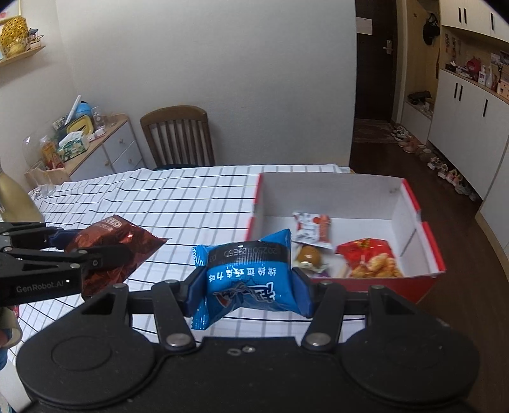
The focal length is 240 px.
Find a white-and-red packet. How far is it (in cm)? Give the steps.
Pixel: (312, 227)
Edges: (296, 229), (330, 232)
Size in the image = √((330 - 296)² + (232 - 229)²) = 34 px
Physical size ≈ 6.1 cm
Depth = focal length × physical size / size in the image = 240 × 6.1 / 34 = 43.1 cm
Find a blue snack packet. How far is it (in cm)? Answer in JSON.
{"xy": [247, 276], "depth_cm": 11.6}
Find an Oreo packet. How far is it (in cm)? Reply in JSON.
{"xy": [117, 232], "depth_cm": 16.2}
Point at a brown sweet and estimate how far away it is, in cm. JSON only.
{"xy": [309, 256], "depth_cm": 36.5}
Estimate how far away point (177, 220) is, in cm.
51.0
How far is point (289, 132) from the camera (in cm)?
122.3
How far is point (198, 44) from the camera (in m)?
0.912
